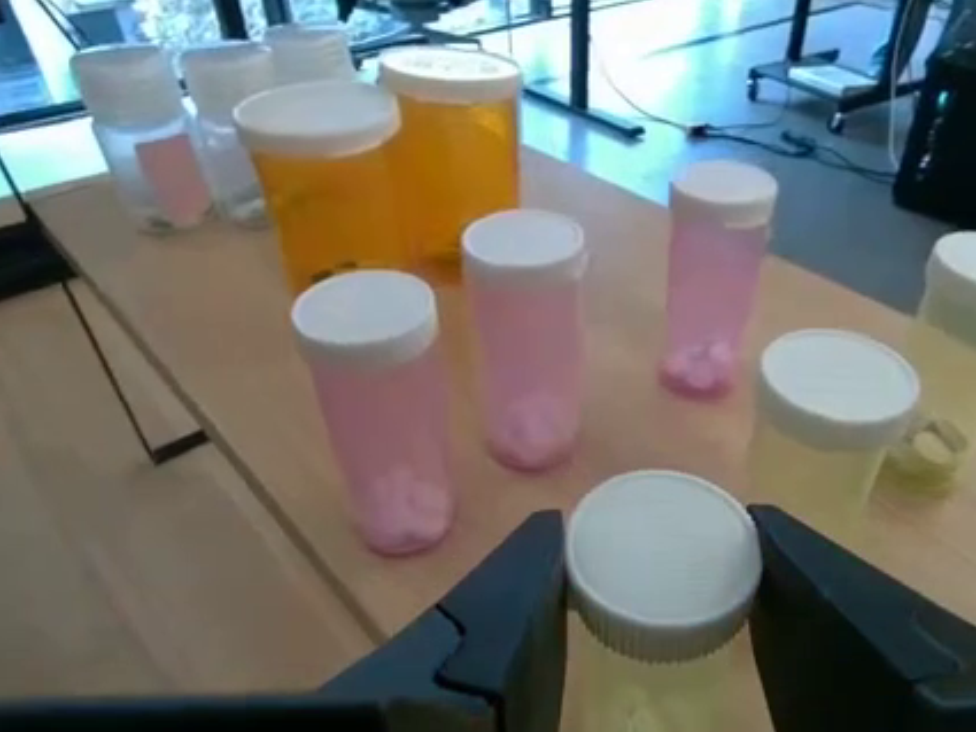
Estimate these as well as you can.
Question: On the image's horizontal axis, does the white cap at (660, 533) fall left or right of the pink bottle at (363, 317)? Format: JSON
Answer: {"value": "right"}

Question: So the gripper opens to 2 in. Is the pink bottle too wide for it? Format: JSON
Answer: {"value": false}

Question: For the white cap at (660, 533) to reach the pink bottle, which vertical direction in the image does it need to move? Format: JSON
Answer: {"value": "up"}

